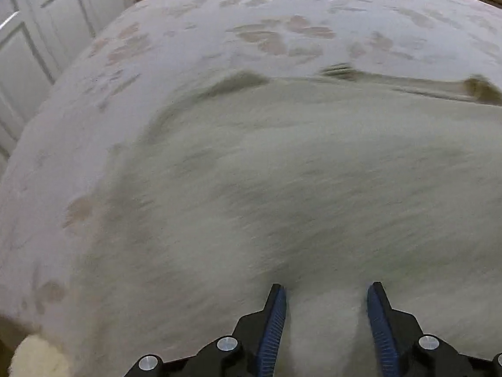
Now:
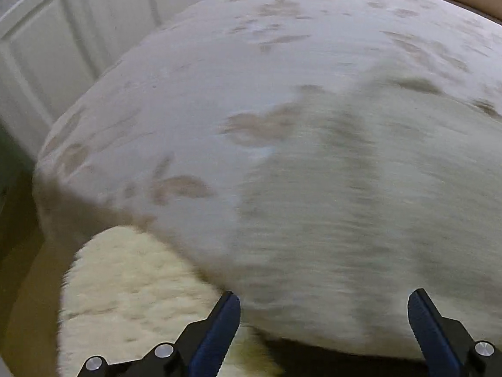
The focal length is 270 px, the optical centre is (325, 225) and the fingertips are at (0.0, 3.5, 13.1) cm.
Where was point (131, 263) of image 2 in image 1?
[36, 371]
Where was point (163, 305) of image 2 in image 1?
out of view
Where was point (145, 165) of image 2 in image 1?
[26, 277]
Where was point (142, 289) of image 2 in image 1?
out of view
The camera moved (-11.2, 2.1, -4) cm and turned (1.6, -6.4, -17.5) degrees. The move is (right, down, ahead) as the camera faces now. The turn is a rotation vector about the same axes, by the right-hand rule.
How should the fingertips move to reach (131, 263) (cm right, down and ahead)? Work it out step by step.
In image 1: (36, 371)
Lens distortion: too large to triangulate
Estimated depth: about 15.6 cm
Right of the camera: about -14.0 cm
Down from the camera: about 2.7 cm
Offset = (right, down, depth) - fingertips = (-14.0, 2.7, 15.6) - (0.0, 3.5, 13.1) = (-14.0, -0.8, 2.5) cm
Would closing now pinch that exact spot? no
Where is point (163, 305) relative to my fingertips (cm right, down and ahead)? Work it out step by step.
In image 1: out of view, so can't triangulate
Estimated depth: about 14.5 cm
Right of the camera: about -10.4 cm
Down from the camera: about 5.1 cm
Offset = (right, down, depth) - fingertips = (-10.4, 5.1, 14.5) - (0.0, 3.5, 13.1) = (-10.4, 1.6, 1.4) cm
Would closing now pinch that exact spot? no
